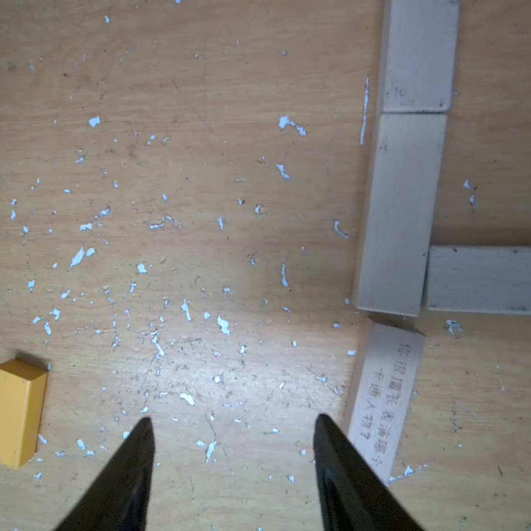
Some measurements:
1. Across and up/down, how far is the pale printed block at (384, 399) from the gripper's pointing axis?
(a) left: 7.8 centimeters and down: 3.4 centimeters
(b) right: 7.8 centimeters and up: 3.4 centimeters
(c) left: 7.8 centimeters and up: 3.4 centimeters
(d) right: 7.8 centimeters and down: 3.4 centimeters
(d) right: 7.8 centimeters and down: 3.4 centimeters
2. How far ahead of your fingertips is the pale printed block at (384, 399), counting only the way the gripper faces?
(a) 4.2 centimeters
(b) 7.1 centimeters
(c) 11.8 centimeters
(a) 4.2 centimeters
